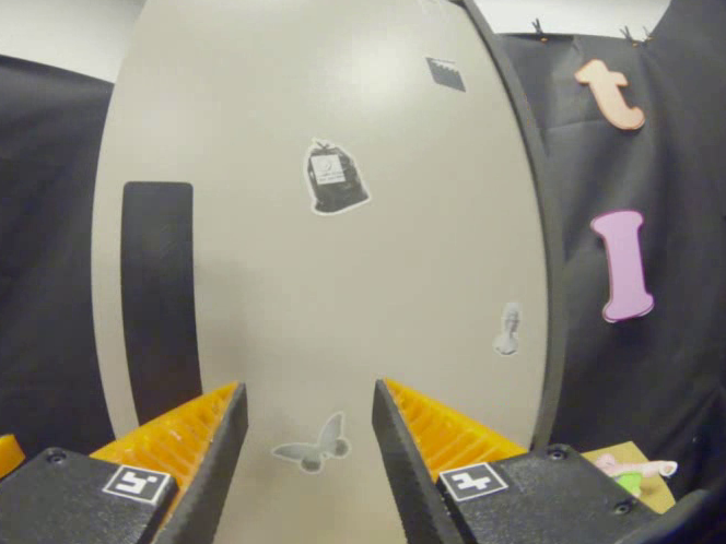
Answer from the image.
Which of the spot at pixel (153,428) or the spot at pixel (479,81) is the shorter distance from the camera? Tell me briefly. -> It's the spot at pixel (153,428).
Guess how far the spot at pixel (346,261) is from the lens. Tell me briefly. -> It's about 0.220m away.
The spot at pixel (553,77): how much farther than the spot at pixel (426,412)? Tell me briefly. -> Around 0.688m deeper.
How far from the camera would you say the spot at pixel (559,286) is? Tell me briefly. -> I'd say 0.321m.
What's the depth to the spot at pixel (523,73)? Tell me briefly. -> The spot at pixel (523,73) sits about 0.834m away.
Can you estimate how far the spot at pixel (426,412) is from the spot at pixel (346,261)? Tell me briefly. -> My estimate is 0.124m.
